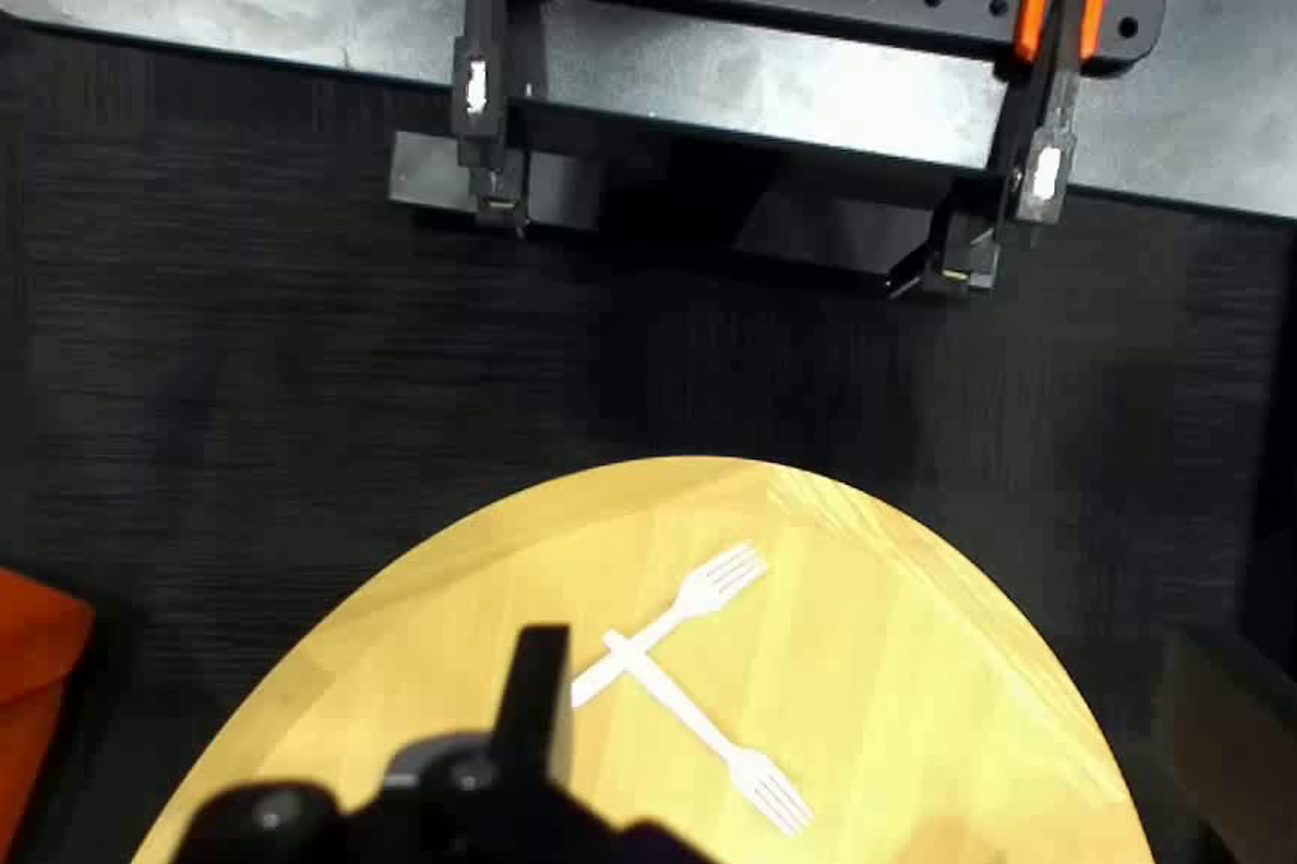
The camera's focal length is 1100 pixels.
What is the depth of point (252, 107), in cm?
113.0
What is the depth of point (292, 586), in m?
1.172
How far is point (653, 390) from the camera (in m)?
1.191
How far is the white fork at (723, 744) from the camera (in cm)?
66.2
